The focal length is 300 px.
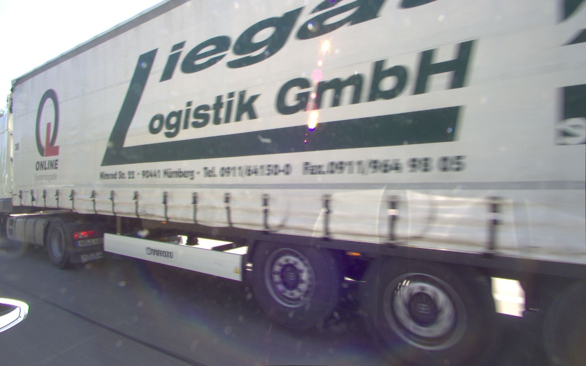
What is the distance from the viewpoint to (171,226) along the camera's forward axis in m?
4.93

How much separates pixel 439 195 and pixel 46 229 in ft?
24.3

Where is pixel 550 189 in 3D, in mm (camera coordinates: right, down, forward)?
(1620, 8, 1886)

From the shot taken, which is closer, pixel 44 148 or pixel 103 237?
pixel 103 237

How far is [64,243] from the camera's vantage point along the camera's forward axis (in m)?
5.82

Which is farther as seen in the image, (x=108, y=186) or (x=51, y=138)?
(x=51, y=138)

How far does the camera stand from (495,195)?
2246 millimetres

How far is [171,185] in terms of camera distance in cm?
400

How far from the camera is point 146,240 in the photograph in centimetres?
445

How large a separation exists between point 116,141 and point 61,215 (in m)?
3.47

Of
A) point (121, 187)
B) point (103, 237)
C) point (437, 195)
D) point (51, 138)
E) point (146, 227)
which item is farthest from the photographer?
point (51, 138)

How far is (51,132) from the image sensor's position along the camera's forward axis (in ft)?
19.6

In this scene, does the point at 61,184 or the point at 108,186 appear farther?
the point at 61,184

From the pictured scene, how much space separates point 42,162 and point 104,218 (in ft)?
6.08

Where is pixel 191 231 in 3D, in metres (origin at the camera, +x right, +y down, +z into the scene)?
(-1.55, 0.62, 4.56)

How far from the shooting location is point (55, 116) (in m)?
5.91

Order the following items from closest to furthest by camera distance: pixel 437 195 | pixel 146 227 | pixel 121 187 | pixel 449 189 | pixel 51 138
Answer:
1. pixel 449 189
2. pixel 437 195
3. pixel 121 187
4. pixel 146 227
5. pixel 51 138

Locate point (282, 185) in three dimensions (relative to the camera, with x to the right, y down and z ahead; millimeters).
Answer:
(-106, -31, 3020)

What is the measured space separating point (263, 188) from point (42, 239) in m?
6.04

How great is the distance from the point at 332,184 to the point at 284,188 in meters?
0.54

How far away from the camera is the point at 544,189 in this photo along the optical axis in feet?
6.25

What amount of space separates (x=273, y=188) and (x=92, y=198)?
12.4 feet

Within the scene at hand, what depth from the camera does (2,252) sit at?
757 centimetres
